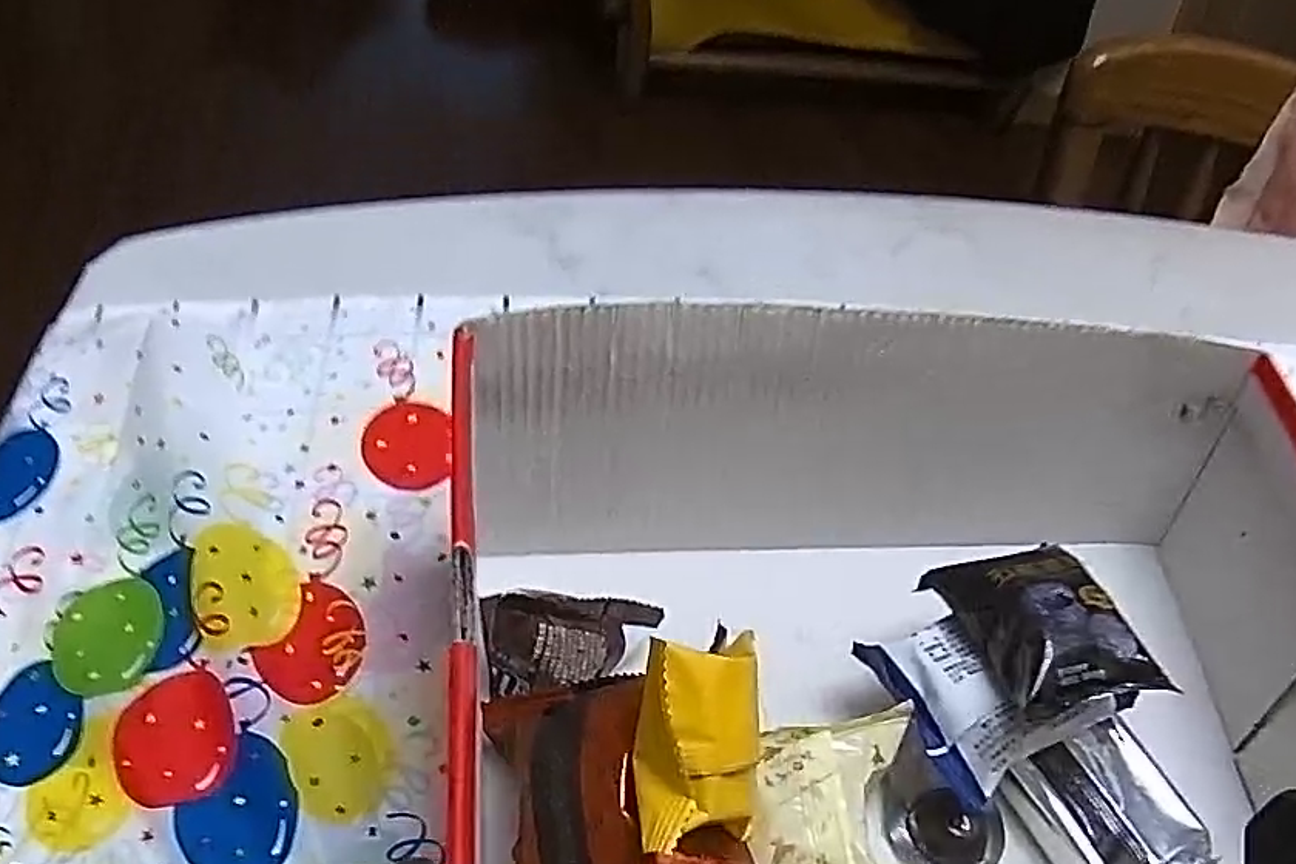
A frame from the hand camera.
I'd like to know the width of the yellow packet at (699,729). 3.3 centimeters.
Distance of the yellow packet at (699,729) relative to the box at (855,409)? 14.6 centimeters.
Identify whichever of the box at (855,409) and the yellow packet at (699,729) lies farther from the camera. The box.
